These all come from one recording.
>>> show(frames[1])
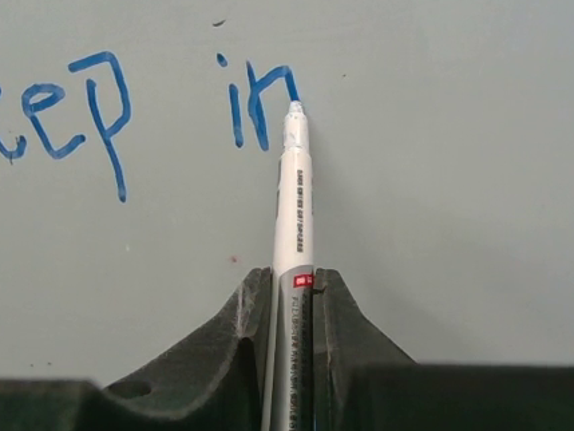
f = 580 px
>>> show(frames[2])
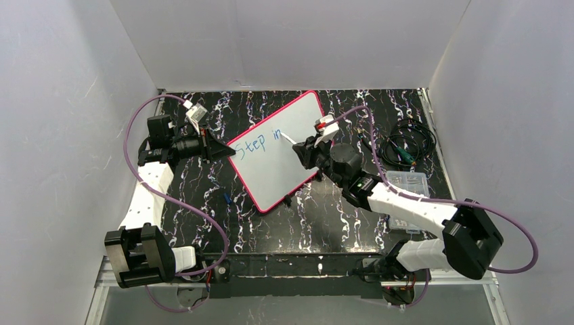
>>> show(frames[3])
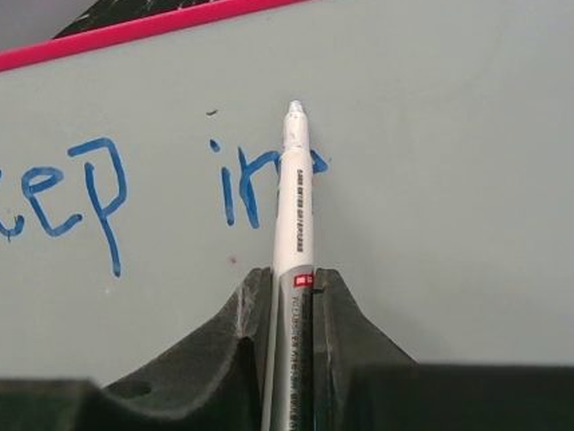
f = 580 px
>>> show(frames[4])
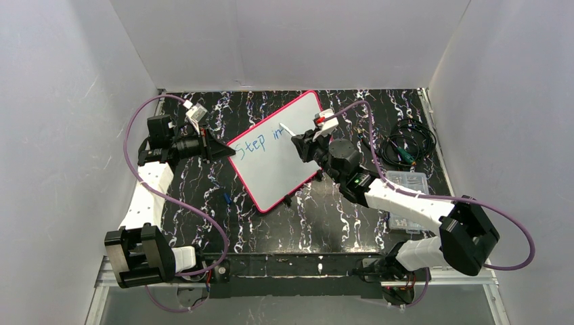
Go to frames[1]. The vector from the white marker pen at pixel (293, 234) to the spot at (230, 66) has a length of 7.5 cm.
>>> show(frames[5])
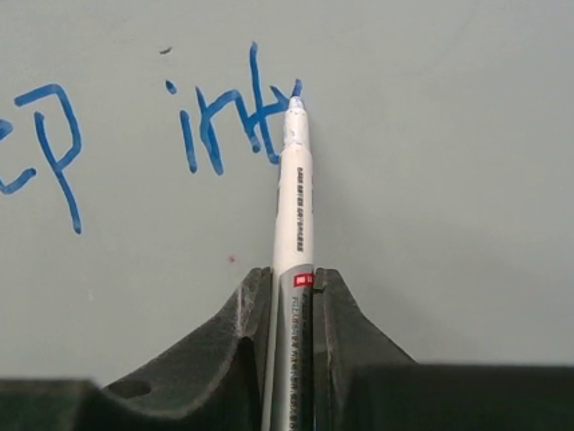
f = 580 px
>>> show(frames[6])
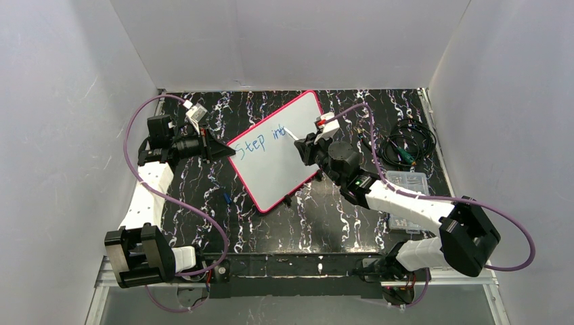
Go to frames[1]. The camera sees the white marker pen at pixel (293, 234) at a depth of 14.4 cm.
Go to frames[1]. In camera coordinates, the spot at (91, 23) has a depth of 19.3 cm.
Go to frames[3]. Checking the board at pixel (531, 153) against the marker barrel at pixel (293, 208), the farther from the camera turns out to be the board.
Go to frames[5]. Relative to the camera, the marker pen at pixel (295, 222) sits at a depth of 14.8 cm.
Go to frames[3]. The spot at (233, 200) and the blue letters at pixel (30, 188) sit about 7.5 cm from each other.
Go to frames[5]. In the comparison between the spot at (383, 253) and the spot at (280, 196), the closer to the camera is the spot at (280, 196).
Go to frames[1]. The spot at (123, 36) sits 19.3 cm from the camera.
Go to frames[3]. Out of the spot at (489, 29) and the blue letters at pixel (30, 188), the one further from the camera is the blue letters at pixel (30, 188).
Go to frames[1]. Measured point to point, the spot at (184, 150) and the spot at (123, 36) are 4.2 cm apart.
